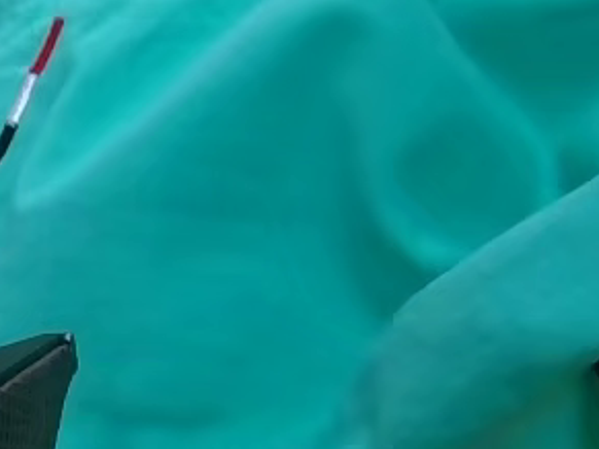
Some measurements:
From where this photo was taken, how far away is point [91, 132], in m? around 0.146 m
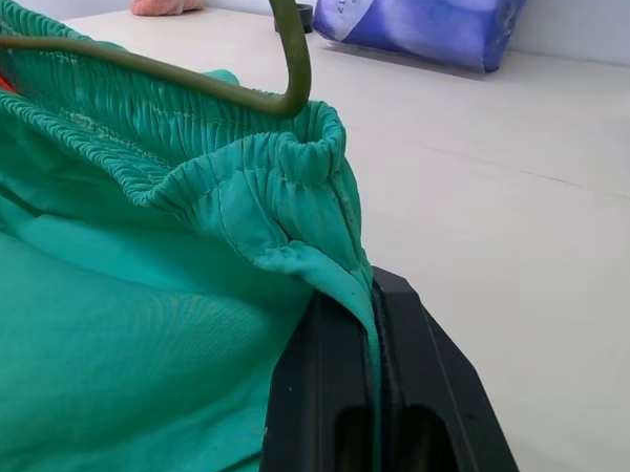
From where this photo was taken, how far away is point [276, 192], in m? around 0.073 m
